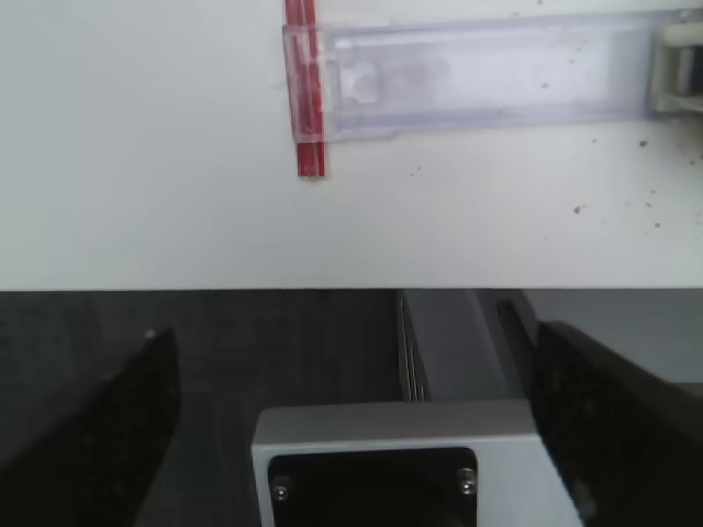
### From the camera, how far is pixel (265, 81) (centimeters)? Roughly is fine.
19 centimeters

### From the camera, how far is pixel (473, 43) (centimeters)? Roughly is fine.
18 centimeters

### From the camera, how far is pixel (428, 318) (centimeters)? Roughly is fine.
72 centimeters

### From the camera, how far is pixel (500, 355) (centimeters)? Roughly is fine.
59 centimeters

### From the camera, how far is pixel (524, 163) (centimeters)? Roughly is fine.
20 centimeters

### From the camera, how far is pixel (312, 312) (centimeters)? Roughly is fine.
109 centimeters

